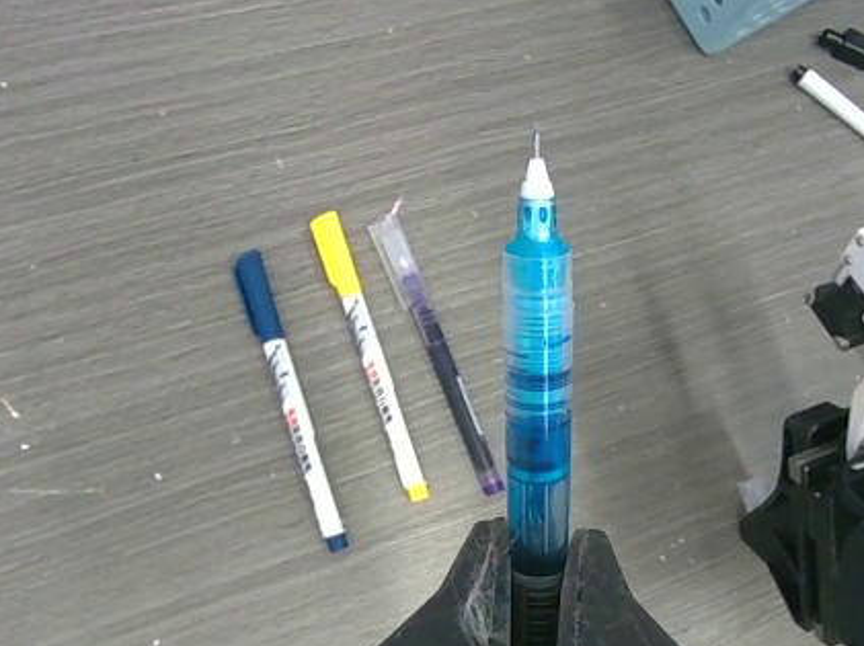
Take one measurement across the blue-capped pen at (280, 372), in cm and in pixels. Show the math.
Real size ≈ 14.1 cm
Edge pixels: (244, 252), (334, 551)
Size in pixels = √((334 − 244)² + (551 − 252)²) = 312 px
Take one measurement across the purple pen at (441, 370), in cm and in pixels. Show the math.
Real size ≈ 14.1 cm
Edge pixels: (383, 218), (489, 495)
Size in pixels = √((489 − 383)² + (495 − 218)²) = 297 px
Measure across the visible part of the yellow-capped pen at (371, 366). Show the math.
Real size ≈ 13.9 cm
Edge pixels: (322, 216), (417, 502)
Size in pixels = √((417 − 322)² + (502 − 216)²) = 301 px
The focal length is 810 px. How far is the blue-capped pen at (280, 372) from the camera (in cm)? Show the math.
Depth = focal length × real size / size in pixels = 810 × 14.1 / 312 = 36.6 cm
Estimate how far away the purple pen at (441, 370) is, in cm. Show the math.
Depth = focal length × real size / size in pixels = 810 × 14.1 / 297 = 38.5 cm
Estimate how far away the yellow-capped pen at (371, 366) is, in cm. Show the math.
Depth = focal length × real size / size in pixels = 810 × 13.9 / 301 = 37.4 cm
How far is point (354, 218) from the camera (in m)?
0.382
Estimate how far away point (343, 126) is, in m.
0.384
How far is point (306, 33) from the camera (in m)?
0.384
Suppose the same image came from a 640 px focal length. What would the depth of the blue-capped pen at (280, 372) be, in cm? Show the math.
Depth = focal length × real size / size in pixels = 640 × 14.1 / 312 = 28.9 cm
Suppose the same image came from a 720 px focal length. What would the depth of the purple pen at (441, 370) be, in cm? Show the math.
Depth = focal length × real size / size in pixels = 720 × 14.1 / 297 = 34.2 cm
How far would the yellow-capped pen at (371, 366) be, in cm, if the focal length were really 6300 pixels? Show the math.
Depth = focal length × real size / size in pixels = 6300 × 13.9 / 301 = 290.9 cm
